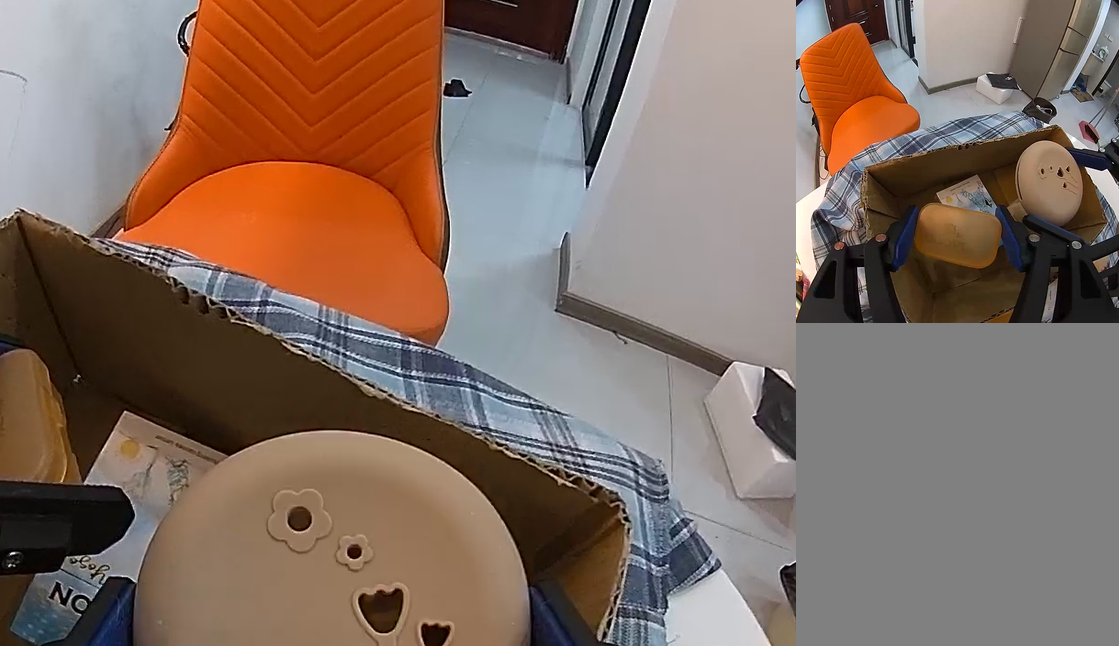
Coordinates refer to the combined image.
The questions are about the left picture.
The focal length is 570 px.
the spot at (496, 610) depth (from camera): 9.4 cm
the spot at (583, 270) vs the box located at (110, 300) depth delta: 124.5 cm
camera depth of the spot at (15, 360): 13.2 cm
